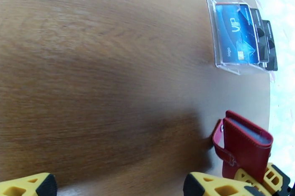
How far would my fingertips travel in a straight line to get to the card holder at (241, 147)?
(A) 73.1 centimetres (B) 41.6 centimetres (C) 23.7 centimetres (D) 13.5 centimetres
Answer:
(D)
